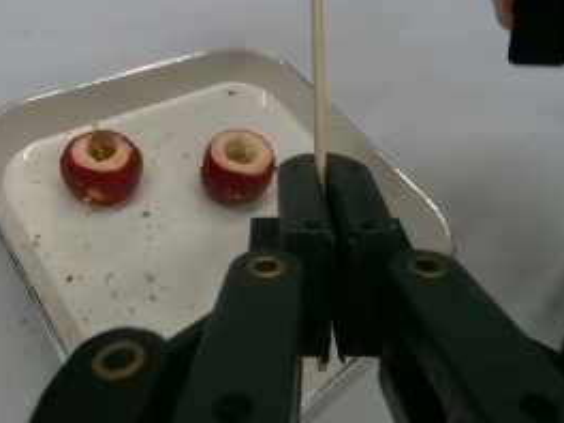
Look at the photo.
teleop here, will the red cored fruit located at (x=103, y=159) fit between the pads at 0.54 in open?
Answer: nope
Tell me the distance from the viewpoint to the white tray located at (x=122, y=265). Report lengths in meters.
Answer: 0.164 m.
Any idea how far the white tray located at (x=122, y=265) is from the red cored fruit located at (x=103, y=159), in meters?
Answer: My estimate is 0.041 m.
